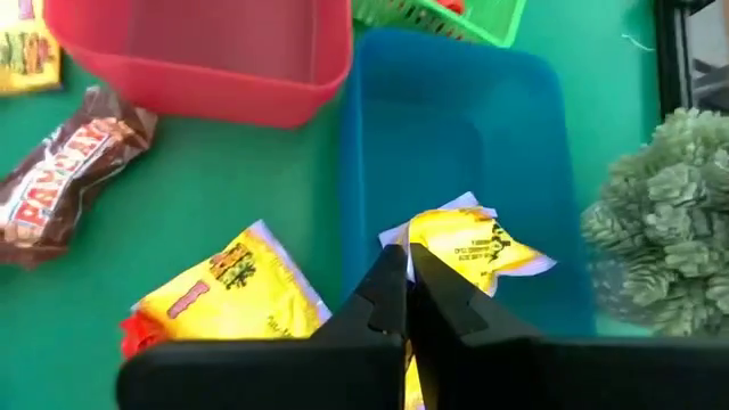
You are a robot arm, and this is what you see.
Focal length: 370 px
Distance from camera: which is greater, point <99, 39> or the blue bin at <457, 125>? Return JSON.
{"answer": "blue bin at <457, 125>"}

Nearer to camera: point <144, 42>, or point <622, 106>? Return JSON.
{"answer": "point <144, 42>"}

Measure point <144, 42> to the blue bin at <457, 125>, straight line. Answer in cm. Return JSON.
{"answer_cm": 21.0}

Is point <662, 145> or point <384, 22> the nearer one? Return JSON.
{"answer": "point <662, 145>"}

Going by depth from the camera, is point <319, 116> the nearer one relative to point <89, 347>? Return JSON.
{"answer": false}

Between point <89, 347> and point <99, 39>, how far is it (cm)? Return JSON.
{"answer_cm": 15.7}

